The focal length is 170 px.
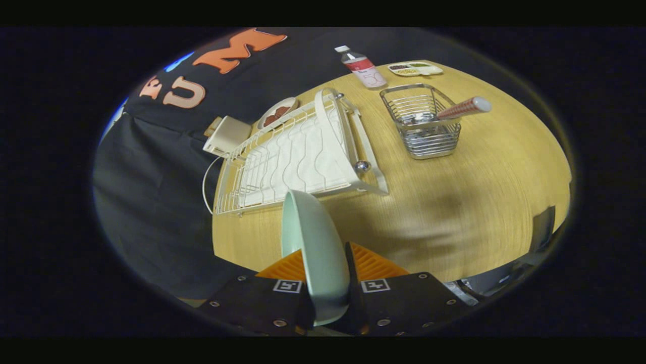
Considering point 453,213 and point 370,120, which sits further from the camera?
point 370,120

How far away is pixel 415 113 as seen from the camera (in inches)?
10.00

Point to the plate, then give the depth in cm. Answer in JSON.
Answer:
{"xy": [314, 253], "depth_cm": 9.3}

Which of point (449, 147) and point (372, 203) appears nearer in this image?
point (449, 147)

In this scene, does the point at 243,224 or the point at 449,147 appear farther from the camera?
the point at 243,224

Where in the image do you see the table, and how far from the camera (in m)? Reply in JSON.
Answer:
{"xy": [454, 202], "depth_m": 0.198}

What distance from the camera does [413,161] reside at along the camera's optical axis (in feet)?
0.816

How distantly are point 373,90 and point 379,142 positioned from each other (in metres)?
0.175

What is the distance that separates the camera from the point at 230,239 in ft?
1.589

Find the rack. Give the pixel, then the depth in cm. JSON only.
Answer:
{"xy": [292, 156], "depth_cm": 39.1}

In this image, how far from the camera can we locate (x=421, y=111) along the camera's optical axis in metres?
0.246

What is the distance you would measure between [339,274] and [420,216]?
195 millimetres

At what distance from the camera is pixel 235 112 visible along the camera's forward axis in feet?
2.100

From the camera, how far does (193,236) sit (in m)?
0.723

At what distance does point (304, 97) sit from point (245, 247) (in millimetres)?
585

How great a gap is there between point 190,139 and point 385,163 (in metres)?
1.101

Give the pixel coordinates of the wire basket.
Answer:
(421, 121)

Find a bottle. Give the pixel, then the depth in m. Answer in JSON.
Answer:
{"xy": [363, 68], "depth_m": 0.267}

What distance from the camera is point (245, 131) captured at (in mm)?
600

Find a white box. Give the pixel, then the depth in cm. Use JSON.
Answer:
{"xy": [227, 135], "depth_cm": 51.7}

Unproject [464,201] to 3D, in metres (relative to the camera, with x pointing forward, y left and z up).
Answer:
(0.189, -0.208, -0.023)

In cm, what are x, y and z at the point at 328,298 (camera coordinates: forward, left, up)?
(7.6, 0.0, -7.3)

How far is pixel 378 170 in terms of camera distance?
276 mm
